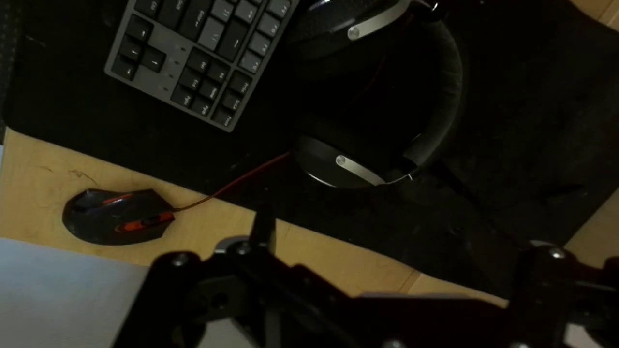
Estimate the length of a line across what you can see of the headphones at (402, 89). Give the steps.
Physical size ≈ 15.5 cm
Opposite edges: (321, 95), (464, 86)
Size in the image = √((464 - 321)² + (95 - 86)²) = 143 px
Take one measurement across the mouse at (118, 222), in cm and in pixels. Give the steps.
Physical size ≈ 6.2 cm
Opposite edges: (118, 192), (118, 245)
Size in the image = 245 - 192 = 53 px
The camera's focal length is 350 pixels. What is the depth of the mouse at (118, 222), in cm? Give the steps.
Distance = focal length × physical size / size in the image = 350 × 6.2 / 53 = 40.9 cm
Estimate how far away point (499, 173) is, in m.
0.516
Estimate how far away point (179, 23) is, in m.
0.319
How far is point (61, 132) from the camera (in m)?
0.365
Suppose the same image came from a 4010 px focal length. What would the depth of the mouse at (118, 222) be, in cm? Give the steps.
Distance = focal length × physical size / size in the image = 4010 × 6.2 / 53 = 469.1 cm
